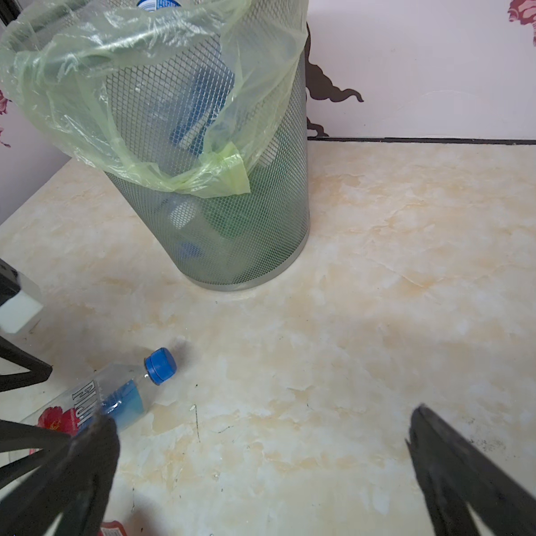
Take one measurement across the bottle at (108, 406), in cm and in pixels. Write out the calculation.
True size ~ 5.9 cm
Edge pixels: (90, 377), (122, 429)
Apparent size = sqrt((122 - 90)**2 + (429 - 377)**2) = 61 px
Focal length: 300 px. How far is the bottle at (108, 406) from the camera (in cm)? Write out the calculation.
Depth = focal length * true size / apparent size = 300 * 5.9 / 61 = 29.0 cm
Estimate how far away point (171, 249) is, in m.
0.357
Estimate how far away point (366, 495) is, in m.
0.248
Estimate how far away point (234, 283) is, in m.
0.384
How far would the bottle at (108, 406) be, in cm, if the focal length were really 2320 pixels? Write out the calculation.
Depth = focal length * true size / apparent size = 2320 * 5.9 / 61 = 224.4 cm
